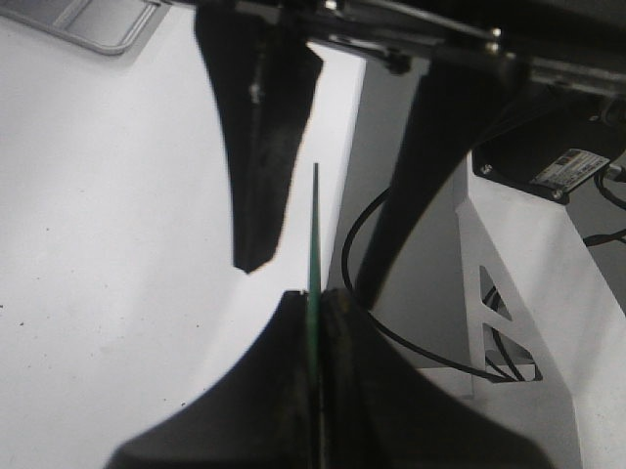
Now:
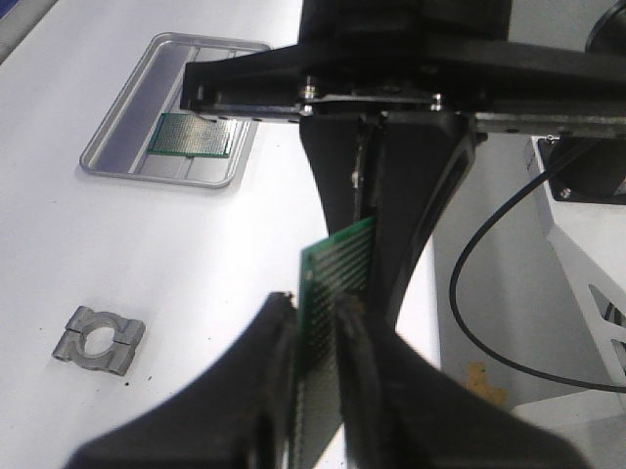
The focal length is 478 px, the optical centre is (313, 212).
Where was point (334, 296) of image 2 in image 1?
moved
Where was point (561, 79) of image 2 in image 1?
moved
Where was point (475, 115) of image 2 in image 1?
moved
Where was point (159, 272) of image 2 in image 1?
[1, 133]
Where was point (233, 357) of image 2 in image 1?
on the gripper
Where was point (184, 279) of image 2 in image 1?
[33, 151]
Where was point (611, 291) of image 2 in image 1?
[499, 276]
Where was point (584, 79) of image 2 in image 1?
moved
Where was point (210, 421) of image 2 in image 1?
on the gripper
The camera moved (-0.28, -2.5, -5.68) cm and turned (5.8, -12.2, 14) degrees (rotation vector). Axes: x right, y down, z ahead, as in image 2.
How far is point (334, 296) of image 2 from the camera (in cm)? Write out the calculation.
Same point in image 1: it moved, so can't triangulate
Depth: about 12.0 cm
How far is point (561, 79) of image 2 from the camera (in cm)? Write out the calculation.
Same point in image 1: it moved, so can't triangulate
Depth: about 13.3 cm
